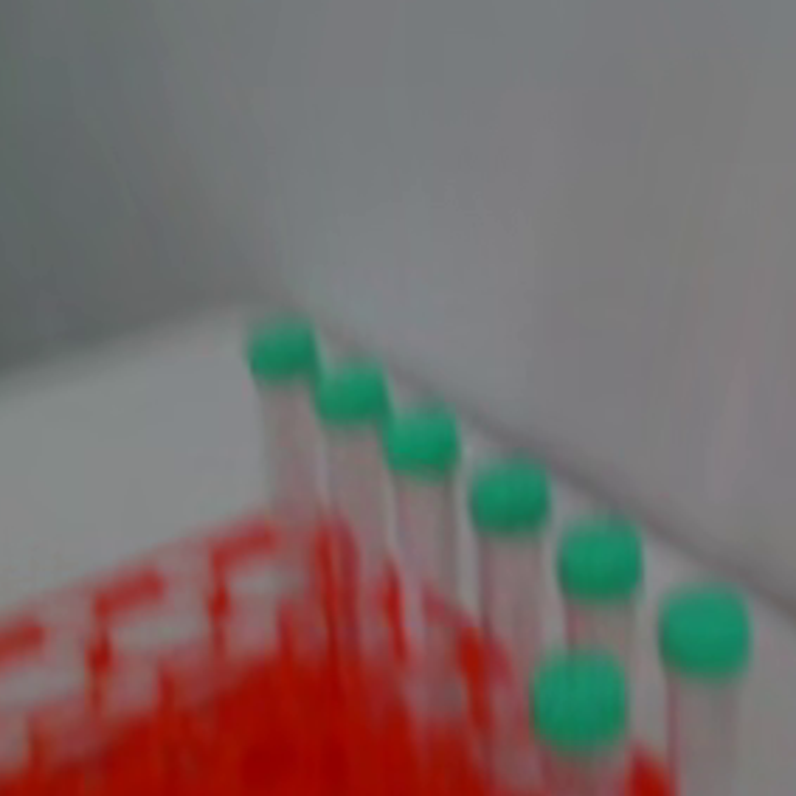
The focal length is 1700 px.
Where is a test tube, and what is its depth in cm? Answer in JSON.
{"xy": [578, 687], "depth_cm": 35.2}
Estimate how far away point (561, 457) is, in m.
0.65
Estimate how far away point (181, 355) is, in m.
0.74
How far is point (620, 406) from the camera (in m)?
0.62
